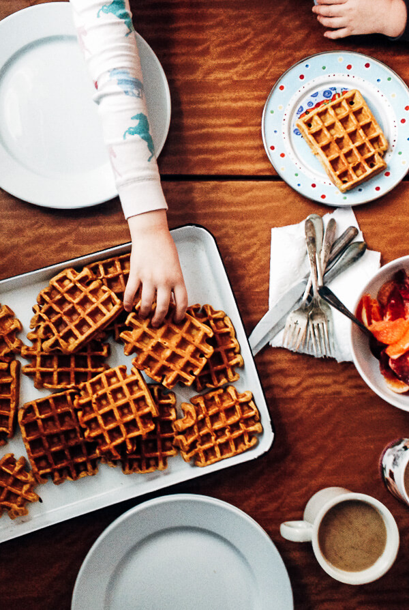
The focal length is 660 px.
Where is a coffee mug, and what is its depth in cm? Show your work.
Position in the image: (347, 535)
Edge pixels: (304, 512), (394, 559)
Span in pixels = √((394 - 304)² + (559 - 512)²) = 102 px
Physical span ≈ 11.9 cm
Distance from the camera = focal length × physical span / span in pixels = 660 × 11.9 / 102 = 77.0 cm
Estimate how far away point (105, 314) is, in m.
0.793
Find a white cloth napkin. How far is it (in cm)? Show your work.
Position in the image: (298, 267)
Edge pixels: (294, 225), (352, 359)
Span in pixels = √((352 - 294)² + (359 - 225)²) = 146 px
Physical span ≈ 18.4 cm
Distance from the camera = focal length × physical span / span in pixels = 660 × 18.4 / 146 = 83.2 cm
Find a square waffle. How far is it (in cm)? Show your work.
Position in the image: (345, 140)
Edge pixels: (327, 103), (365, 179)
Span in pixels = √((365 - 327)² + (179 - 103)²) = 85 px
Physical span ≈ 10.6 cm
Distance from the camera = focal length × physical span / span in pixels = 660 × 10.6 / 85 = 82.3 cm
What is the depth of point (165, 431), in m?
0.820
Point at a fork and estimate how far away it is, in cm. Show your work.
Position in the image: (317, 305)
Edge pixels: (308, 219), (320, 355)
Span in pixels = √((320 - 308)² + (355 - 219)²) = 137 px
Physical span ≈ 17.1 cm
Distance from the camera = focal length × physical span / span in pixels = 660 × 17.1 / 137 = 82.4 cm
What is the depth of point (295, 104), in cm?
82.5
